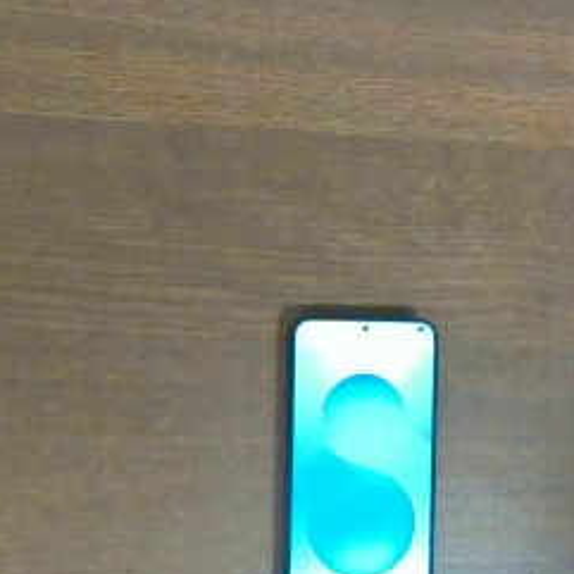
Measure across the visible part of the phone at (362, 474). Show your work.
Actual size: about 7.5 cm
Endpoints: (288, 473), (433, 475)
Apparent size = sqrt((433 - 288)^2 + (475 - 473)^2) = 145 px
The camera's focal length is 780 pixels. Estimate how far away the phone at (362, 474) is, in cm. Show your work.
Depth = focal length * actual size / apparent size = 780 * 7.5 / 145 = 40.3 cm
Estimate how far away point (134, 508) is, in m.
0.386
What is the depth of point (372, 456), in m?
0.389
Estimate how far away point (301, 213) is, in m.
0.396
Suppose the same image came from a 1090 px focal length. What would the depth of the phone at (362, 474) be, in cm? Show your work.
Depth = focal length * actual size / apparent size = 1090 * 7.5 / 145 = 56.4 cm
